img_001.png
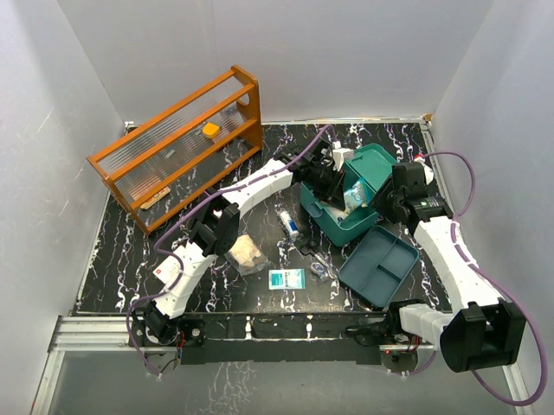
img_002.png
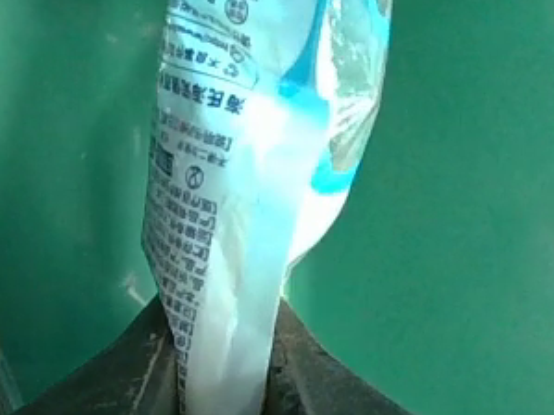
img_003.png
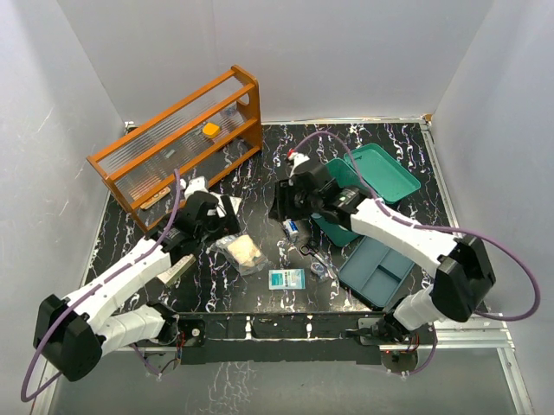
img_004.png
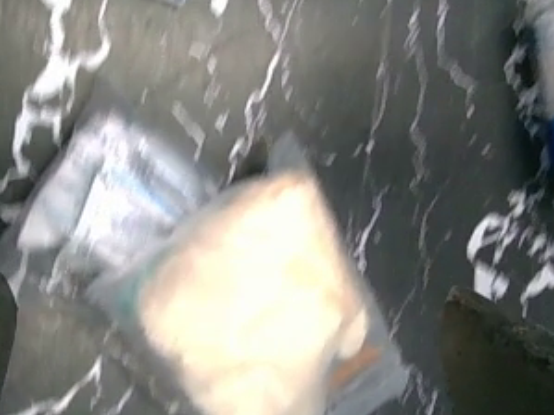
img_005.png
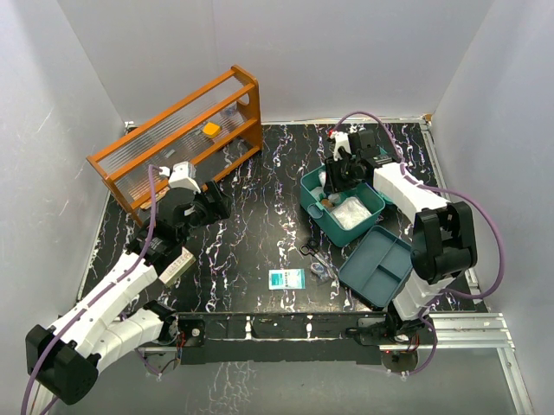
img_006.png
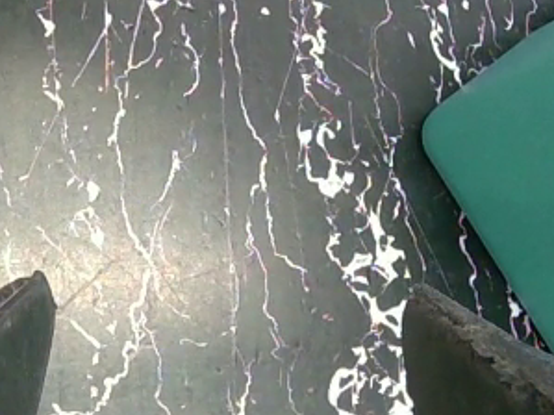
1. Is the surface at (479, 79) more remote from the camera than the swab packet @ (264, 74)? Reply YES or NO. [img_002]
YES
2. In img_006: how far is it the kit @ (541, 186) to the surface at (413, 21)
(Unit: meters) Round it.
0.14 meters
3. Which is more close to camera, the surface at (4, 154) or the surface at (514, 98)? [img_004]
the surface at (4, 154)
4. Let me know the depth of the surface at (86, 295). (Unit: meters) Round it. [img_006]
0.32 meters
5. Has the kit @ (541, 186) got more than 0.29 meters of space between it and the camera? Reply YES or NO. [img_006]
YES
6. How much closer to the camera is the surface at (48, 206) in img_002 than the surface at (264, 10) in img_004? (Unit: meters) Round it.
0.08 meters
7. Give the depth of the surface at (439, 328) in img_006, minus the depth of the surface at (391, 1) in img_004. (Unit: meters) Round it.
-0.16 meters
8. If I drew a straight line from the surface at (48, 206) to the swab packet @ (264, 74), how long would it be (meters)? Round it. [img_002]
0.11 meters
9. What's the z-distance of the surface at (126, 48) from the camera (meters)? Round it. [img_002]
0.19 meters
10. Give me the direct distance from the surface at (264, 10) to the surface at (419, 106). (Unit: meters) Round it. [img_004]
0.07 meters
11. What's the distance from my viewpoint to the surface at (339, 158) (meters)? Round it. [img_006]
0.41 meters
